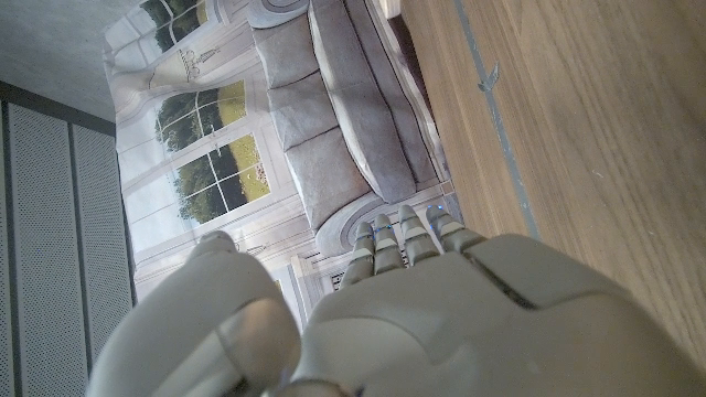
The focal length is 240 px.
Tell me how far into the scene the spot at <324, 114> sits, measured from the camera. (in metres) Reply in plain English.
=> The depth of the spot at <324, 114> is 0.58 m.
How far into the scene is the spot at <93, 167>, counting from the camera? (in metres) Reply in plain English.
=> From the viewpoint of this photo, the spot at <93, 167> is 1.20 m away.
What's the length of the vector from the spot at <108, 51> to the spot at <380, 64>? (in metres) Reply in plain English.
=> From the spot at <108, 51> to the spot at <380, 64> it is 0.85 m.
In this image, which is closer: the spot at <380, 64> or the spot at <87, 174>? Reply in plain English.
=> For the spot at <380, 64> versus the spot at <87, 174>, closer to the camera is the spot at <380, 64>.
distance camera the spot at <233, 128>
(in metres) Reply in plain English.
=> As far as I can tell, the spot at <233, 128> is 0.61 m from the camera.
